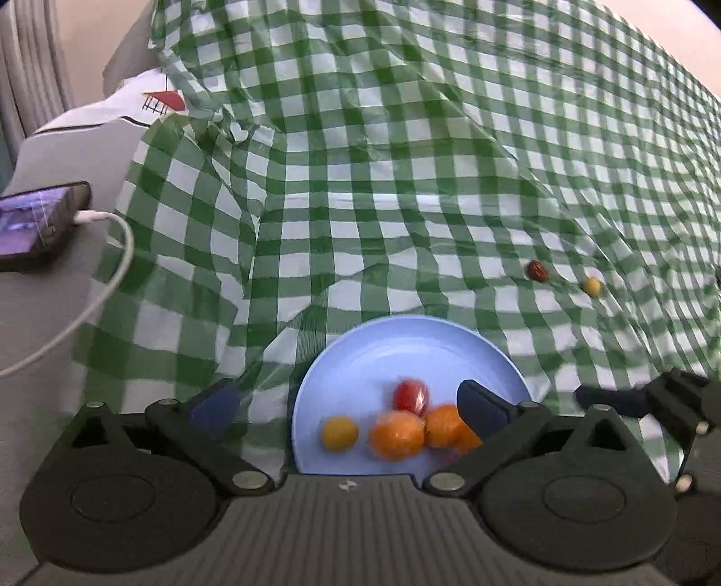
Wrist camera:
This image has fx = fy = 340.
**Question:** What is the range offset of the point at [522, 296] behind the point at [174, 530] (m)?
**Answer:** 0.311 m.

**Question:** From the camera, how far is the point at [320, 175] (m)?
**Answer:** 0.453 m.

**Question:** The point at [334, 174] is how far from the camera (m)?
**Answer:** 0.454 m.

